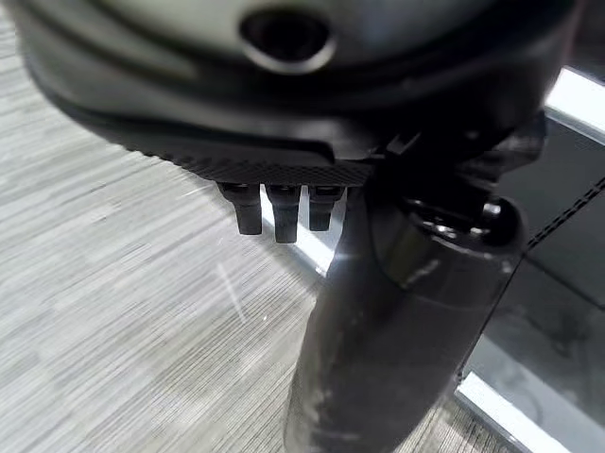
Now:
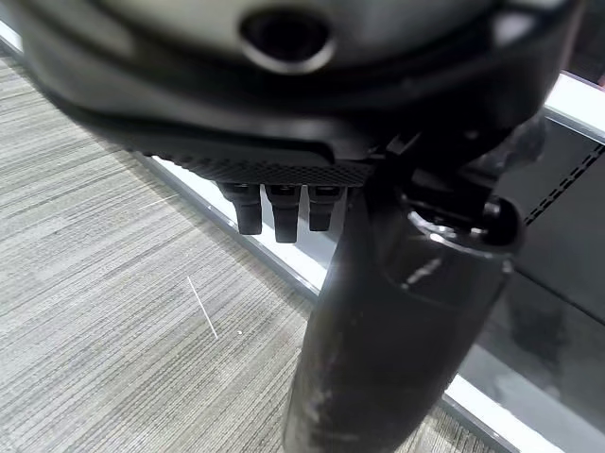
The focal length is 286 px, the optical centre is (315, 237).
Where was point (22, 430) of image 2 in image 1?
[74, 396]
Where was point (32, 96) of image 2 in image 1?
hidden
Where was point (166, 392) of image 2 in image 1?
[198, 368]
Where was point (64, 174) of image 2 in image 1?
[109, 164]
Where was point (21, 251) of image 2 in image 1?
[73, 235]
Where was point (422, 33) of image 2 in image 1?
on the gripper
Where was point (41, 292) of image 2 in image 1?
[91, 273]
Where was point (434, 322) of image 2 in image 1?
on the gripper
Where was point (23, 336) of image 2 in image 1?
[75, 312]
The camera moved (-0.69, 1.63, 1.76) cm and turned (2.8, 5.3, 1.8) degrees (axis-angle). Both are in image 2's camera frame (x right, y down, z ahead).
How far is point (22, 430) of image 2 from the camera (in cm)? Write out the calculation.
Match in image 1: (74, 396)
Lens distortion: too large to triangulate
Depth by eye ≈ 41.6 cm
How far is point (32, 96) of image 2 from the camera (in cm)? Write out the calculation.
Match in image 1: hidden, so can't triangulate
Depth by eye ≈ 85.8 cm
